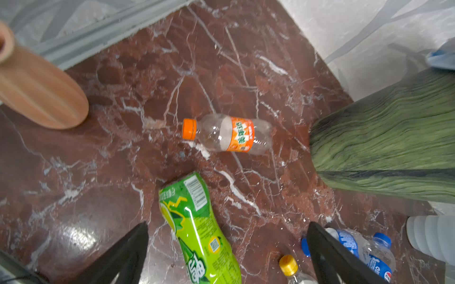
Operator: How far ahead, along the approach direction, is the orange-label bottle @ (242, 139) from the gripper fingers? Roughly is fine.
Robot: 7 inches
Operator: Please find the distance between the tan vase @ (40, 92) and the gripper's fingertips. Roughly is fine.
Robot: 8 inches
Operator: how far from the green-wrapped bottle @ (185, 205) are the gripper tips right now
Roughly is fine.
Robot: 4 inches
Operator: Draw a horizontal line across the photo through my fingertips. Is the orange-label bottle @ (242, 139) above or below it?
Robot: above
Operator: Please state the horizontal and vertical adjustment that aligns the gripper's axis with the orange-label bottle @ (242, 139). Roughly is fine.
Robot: right 1 inch; down 1 inch
